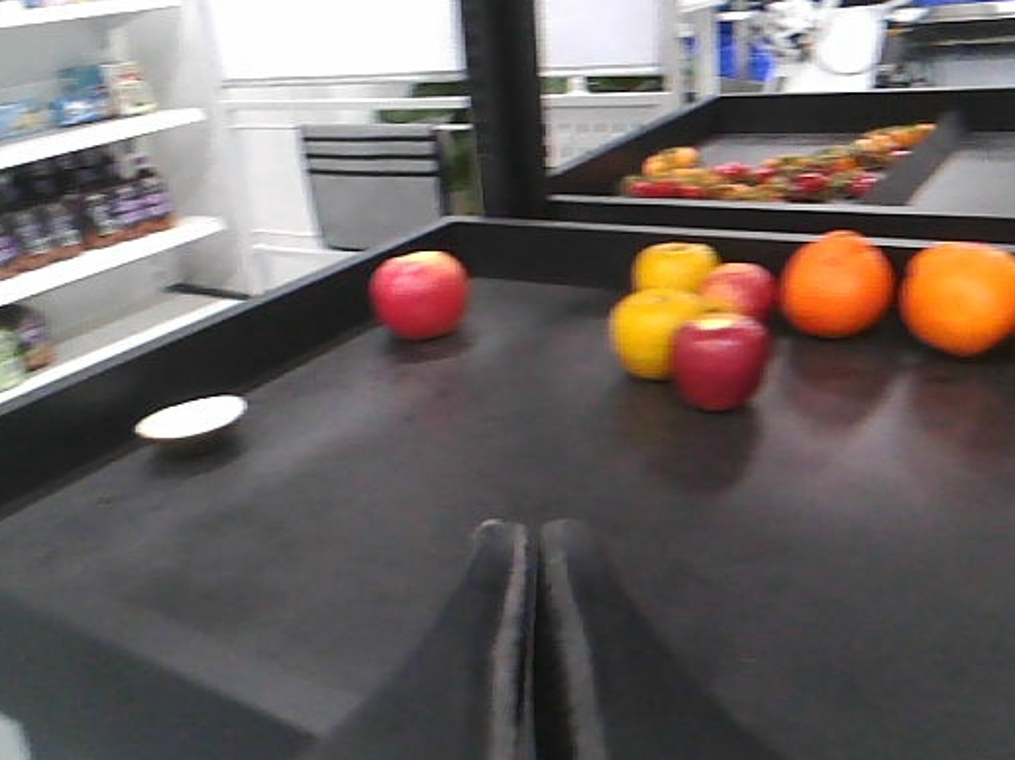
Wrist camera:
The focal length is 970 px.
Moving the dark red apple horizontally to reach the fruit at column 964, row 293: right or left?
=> right
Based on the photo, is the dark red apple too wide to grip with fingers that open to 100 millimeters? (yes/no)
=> no
